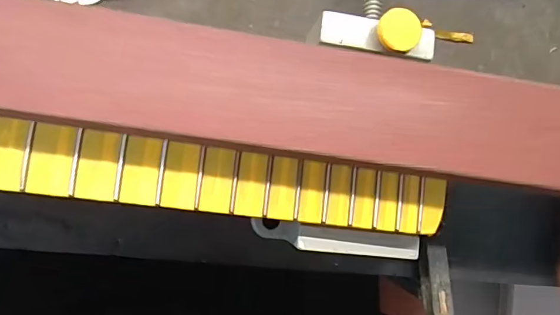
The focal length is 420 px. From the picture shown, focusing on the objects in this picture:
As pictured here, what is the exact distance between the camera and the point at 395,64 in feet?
0.632

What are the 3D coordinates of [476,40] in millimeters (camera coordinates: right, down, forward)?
(141, -83, 287)

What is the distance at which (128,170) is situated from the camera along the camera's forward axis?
0.202 meters

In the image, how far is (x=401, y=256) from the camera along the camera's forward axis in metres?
0.231

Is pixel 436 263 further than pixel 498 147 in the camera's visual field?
Yes

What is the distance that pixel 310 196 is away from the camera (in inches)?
8.26

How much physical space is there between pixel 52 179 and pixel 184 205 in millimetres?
62

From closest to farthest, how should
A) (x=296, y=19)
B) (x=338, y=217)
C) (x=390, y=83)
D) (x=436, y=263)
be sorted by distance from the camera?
(x=390, y=83) < (x=338, y=217) < (x=436, y=263) < (x=296, y=19)

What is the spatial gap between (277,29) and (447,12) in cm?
12.1

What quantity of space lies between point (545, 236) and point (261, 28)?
232 mm

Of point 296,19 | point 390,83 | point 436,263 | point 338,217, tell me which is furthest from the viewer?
point 296,19

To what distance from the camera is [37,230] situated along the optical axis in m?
0.260

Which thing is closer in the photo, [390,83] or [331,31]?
[390,83]

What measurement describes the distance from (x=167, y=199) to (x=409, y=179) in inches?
4.80

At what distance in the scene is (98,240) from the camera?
0.265m

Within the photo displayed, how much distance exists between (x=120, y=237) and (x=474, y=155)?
21.1 centimetres

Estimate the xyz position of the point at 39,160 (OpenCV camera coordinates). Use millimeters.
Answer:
(-112, 1, 200)

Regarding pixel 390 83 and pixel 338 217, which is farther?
pixel 338 217

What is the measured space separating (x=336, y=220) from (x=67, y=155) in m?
0.133

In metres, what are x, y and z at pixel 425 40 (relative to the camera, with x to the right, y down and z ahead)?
(0.086, -0.069, 0.238)

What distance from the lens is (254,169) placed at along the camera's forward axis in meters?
0.208

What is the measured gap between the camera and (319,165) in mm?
210

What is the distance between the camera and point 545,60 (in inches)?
11.39
